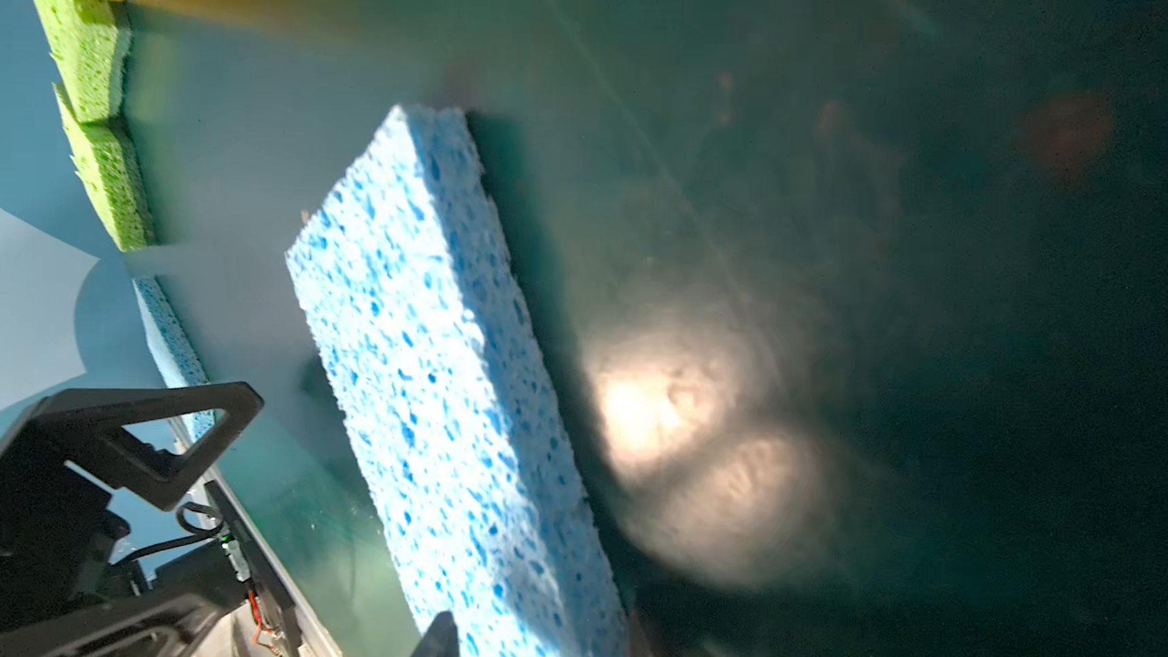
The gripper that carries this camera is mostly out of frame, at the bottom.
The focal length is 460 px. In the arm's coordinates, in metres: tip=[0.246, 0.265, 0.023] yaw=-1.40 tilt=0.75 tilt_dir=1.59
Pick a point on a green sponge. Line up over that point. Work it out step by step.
Green sponge: pixel (101, 144)
Spot straight below the gripper: (535, 628)
Offset right in the image ≈ -0.357 m
Offset up in the image ≈ 0.103 m
Image right, in the arm's axes = (cos(yaw), sin(yaw)) = (cos(-1.40), sin(-1.40)) = (0.170, -0.985)
Image up, in the arm's axes = (-sin(yaw), cos(yaw)) = (0.985, 0.170)
Move = offset right × image right + offset up × image up = -0.357 × (0.170, -0.985) + 0.103 × (0.985, 0.170) = (0.041, 0.369) m
New position = tip + move = (0.246, 0.265) + (0.041, 0.369) = (0.287, 0.634) m
Length of the move = √(0.041² + 0.369²) = 0.371 m
Lined up before moving (within 0.02 m)? 0.371 ≥ 0.02, so no
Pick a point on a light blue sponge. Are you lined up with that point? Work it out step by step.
Light blue sponge: pixel (412, 302)
Spot straight below the gripper: (535, 628)
Offset right in the image ≈ -0.034 m
Offset up in the image ≈ 0.060 m
Image right, in the arm's axes = (cos(yaw), sin(yaw)) = (cos(-1.40), sin(-1.40)) = (0.170, -0.985)
Image up, in the arm's axes = (-sin(yaw), cos(yaw)) = (0.985, 0.170)
Move = offset right × image right + offset up × image up = -0.034 × (0.170, -0.985) + 0.060 × (0.985, 0.170) = (0.053, 0.044) m
New position = tip + move = (0.246, 0.265) + (0.053, 0.044) = (0.299, 0.309) m
Length of the move = √(0.053² + 0.044²) = 0.069 m
Lined up (within 0.02 m)? 0.069 ≥ 0.02, so no
